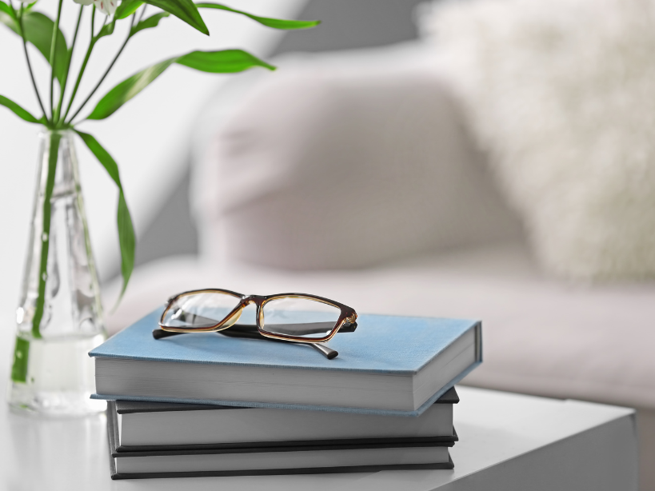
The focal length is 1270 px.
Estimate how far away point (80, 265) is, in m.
0.981
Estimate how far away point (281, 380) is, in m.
0.805
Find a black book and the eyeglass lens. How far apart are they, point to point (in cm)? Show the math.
Black book: pixel (272, 450), depth ≈ 82.0 cm
Eyeglass lens: pixel (299, 317), depth ≈ 86.0 cm
Offset across the image ≈ 8.5 cm
Depth offset = 86.0 - 82.0 = 4.0 cm
Straight-line distance = sqrt(offset across the image^2 + depth offset^2) = sqrt(8.5^2 + 4.0^2) = 9.4 cm
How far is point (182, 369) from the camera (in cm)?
82.0
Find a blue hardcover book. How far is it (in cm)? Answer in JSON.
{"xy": [293, 370], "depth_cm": 80.1}
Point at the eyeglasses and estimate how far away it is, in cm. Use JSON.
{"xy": [269, 317], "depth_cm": 86.6}
